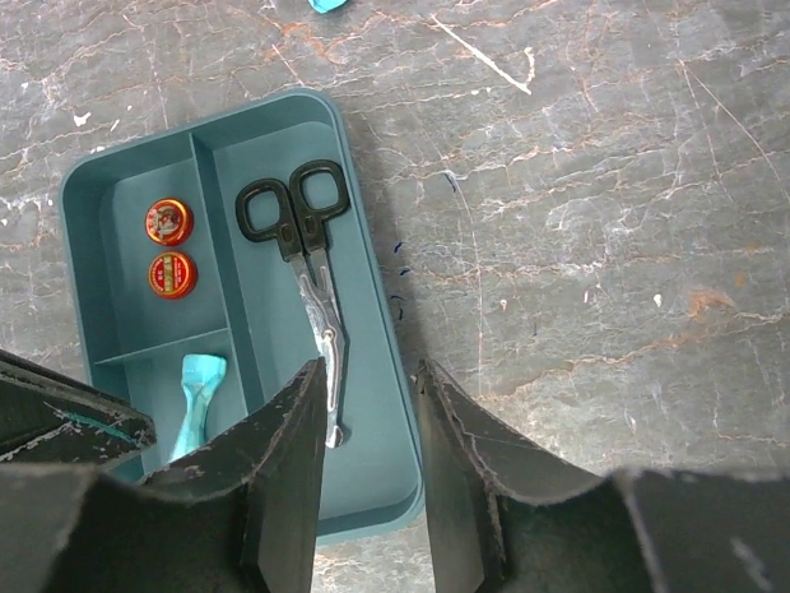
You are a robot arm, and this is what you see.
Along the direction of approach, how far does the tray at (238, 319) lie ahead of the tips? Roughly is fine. ~4 in.
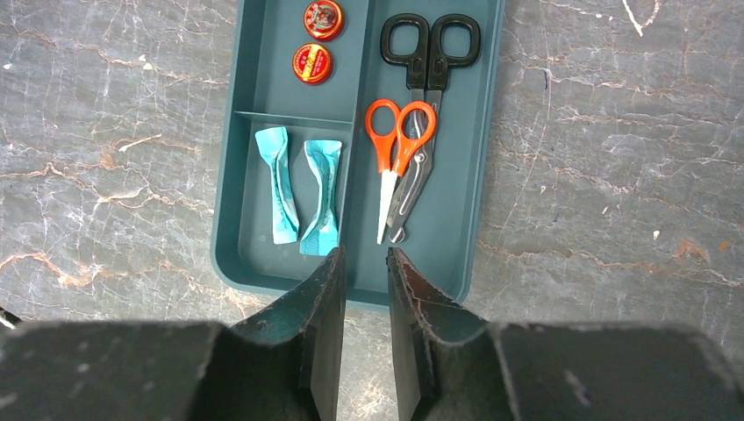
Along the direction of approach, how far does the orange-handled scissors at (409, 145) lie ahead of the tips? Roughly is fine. ~4 in.
